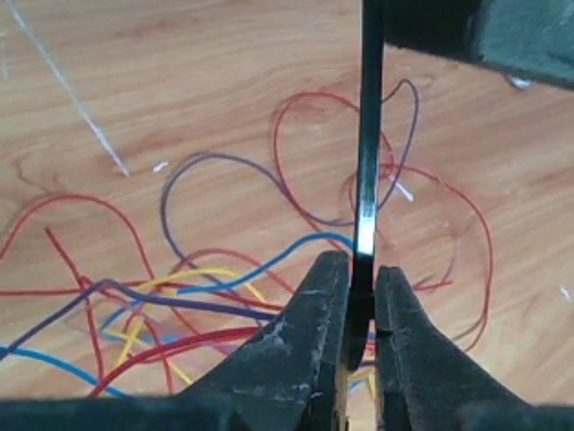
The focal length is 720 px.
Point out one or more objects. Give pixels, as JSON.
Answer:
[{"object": "zip tie", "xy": [364, 17]}]

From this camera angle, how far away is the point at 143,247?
37.5 cm

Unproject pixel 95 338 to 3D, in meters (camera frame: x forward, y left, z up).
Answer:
(0.345, 0.088, -0.057)

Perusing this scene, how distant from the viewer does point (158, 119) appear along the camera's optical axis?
0.412 meters

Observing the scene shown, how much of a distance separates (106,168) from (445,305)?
0.703 feet

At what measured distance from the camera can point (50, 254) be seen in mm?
354

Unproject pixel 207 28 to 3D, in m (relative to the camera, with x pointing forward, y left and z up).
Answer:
(0.456, 0.050, 0.119)

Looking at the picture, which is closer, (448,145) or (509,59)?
(509,59)

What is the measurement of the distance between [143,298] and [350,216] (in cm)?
14.5

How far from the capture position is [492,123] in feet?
1.746

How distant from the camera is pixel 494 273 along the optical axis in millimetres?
466

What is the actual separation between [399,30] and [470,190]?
36.0 centimetres

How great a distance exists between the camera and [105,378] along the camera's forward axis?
1.113ft

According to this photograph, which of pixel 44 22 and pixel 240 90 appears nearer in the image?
pixel 44 22

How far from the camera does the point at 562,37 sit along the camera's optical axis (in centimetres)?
12.4

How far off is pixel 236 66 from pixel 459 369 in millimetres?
386

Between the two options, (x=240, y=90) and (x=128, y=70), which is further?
(x=240, y=90)

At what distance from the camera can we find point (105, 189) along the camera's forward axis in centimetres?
38.1
